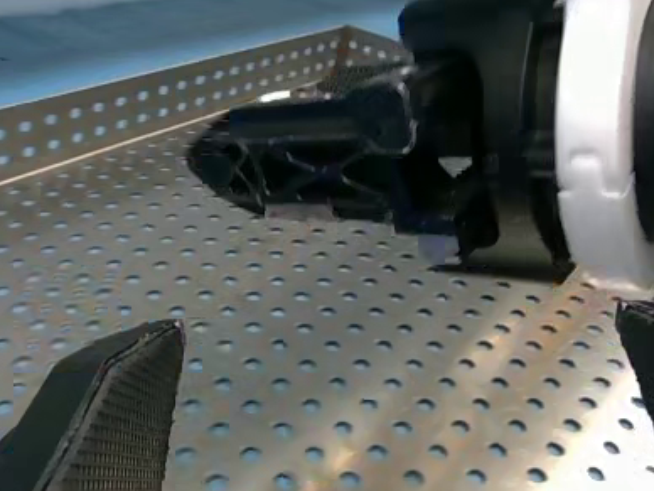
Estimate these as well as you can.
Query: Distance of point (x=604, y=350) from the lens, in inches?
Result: 11.2 inches
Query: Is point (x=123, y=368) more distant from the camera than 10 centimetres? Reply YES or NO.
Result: NO
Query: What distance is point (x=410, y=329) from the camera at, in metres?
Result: 0.289 metres
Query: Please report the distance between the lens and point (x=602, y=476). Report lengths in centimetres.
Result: 23.1 centimetres
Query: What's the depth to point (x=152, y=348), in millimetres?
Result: 94 millimetres
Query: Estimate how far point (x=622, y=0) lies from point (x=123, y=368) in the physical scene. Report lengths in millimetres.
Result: 86 millimetres
